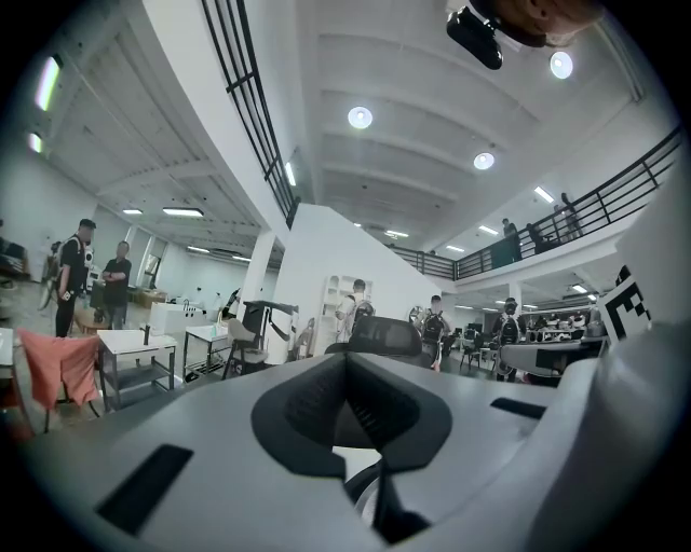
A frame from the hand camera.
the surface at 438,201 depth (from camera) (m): 5.87
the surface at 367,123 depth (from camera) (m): 2.96
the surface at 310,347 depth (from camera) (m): 2.89
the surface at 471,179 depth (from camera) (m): 4.52
